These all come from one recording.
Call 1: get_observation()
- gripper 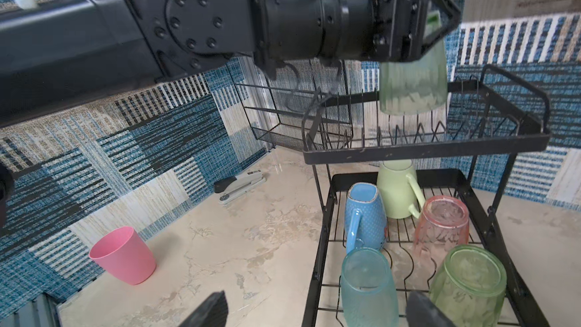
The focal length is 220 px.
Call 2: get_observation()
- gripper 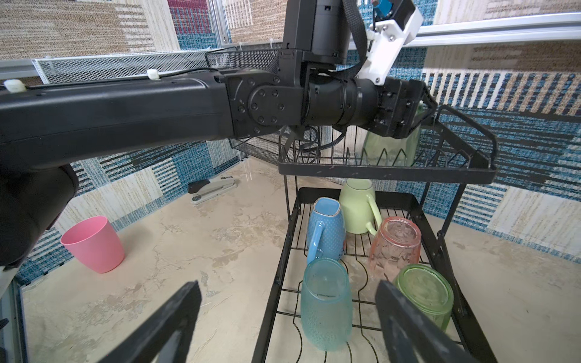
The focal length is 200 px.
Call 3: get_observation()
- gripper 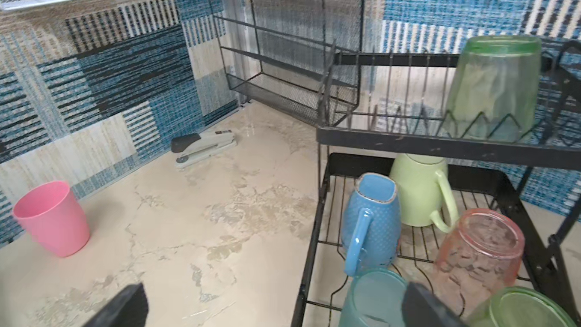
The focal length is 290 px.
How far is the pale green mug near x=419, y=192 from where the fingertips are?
Close to 39.4 centimetres.
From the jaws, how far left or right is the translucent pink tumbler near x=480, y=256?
Approximately 22.9 centimetres right.
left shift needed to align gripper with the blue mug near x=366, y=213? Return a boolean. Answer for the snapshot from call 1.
False
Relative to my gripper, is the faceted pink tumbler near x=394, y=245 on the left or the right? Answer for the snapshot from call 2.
Right, no doubt.
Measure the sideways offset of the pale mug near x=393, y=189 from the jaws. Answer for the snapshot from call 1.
Just about 15.1 centimetres right.
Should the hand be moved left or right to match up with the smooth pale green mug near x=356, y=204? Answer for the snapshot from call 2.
It's right for the smooth pale green mug near x=356, y=204.
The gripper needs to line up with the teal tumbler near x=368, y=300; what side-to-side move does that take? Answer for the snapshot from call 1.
About 6.0 centimetres right, I think.
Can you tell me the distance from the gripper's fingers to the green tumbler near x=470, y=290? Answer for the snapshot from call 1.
Approximately 25.8 centimetres.
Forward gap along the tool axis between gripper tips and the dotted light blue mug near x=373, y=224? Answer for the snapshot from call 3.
Something like 22.4 centimetres.
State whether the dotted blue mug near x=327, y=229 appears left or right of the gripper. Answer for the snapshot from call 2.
Right, that's it.
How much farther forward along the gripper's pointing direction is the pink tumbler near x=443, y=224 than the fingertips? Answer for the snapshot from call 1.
The pink tumbler near x=443, y=224 is 21.4 centimetres ahead.
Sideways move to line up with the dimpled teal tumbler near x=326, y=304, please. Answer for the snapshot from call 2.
About 4.6 centimetres right.
